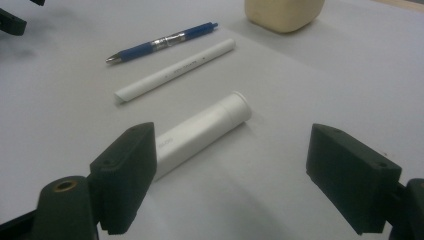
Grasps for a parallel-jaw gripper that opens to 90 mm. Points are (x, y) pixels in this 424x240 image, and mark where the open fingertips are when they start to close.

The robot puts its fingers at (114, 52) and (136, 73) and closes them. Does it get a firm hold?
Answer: No

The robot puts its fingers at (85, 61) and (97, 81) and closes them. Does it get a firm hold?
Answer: No

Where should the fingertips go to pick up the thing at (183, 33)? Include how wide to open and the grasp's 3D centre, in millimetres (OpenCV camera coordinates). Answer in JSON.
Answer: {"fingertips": [[157, 37], [173, 53]], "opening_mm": 46, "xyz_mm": [-58, -92, 268]}

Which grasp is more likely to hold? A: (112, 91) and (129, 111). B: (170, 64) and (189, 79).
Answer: B

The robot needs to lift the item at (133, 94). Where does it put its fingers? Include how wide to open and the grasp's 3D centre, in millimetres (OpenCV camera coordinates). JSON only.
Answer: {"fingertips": [[169, 61], [195, 79]], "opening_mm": 45, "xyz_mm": [-32, -53, 233]}

